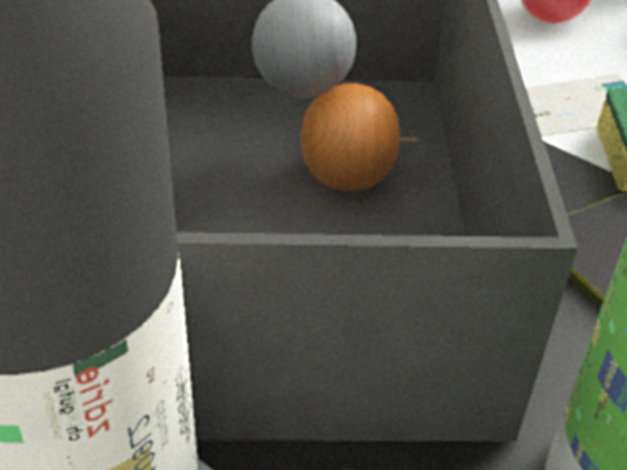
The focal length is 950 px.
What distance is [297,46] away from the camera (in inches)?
19.67

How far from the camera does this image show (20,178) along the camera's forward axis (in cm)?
21.2

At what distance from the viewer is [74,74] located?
0.685ft

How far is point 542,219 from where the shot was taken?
0.377 metres

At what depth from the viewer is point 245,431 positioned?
42.1 cm
